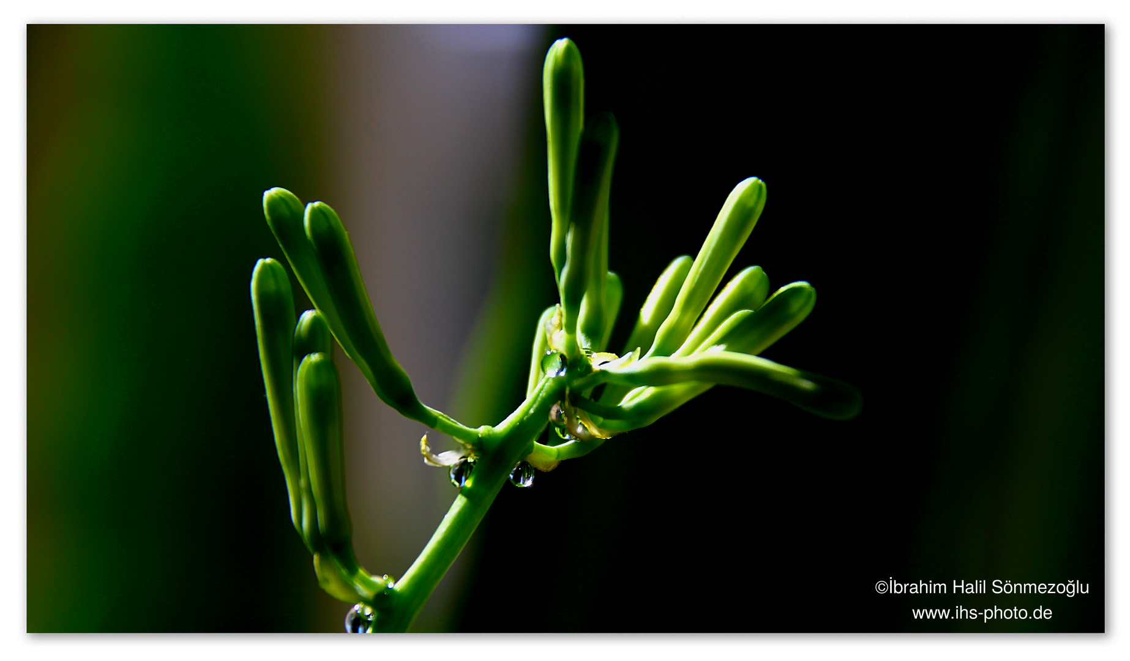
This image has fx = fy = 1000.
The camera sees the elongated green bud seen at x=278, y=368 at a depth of 7.4 cm.
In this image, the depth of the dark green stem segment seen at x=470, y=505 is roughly 7.0 cm.
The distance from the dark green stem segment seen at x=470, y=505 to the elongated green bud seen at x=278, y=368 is 1.8 cm.
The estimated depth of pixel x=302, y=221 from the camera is 7.3 cm.
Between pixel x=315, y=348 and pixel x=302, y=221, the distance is 1.0 cm.
